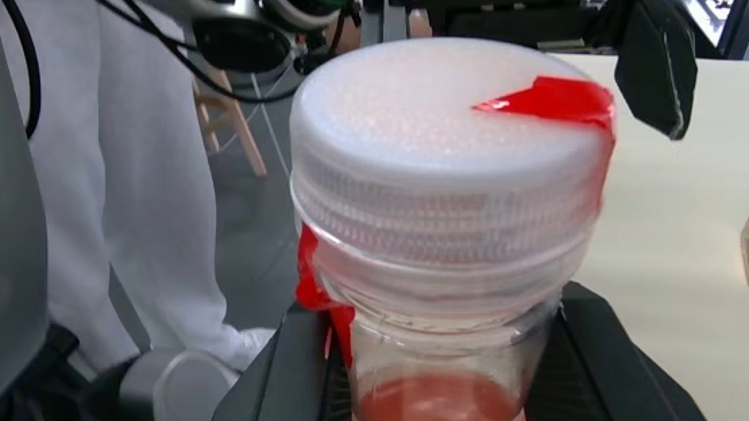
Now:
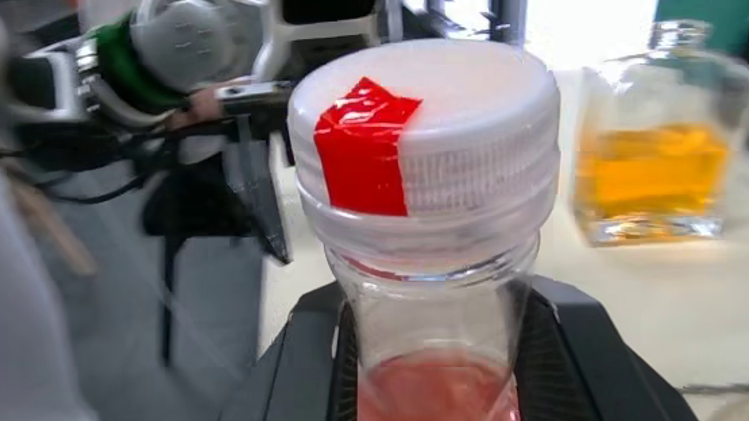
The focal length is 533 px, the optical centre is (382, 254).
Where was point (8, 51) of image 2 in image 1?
out of view
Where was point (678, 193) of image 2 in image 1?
out of view
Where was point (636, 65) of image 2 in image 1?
out of view
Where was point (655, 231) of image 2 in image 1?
out of view
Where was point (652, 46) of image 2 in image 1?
out of view
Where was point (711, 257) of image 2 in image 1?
out of view
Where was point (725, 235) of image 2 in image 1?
out of view
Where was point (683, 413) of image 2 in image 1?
on the gripper
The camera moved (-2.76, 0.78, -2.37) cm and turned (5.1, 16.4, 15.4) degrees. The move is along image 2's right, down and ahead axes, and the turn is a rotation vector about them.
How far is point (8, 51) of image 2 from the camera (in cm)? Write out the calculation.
Match in image 1: out of view, so can't triangulate
Depth ~ 31.4 cm
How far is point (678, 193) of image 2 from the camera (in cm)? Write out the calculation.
Match in image 1: out of view, so can't triangulate
Depth ~ 35.6 cm
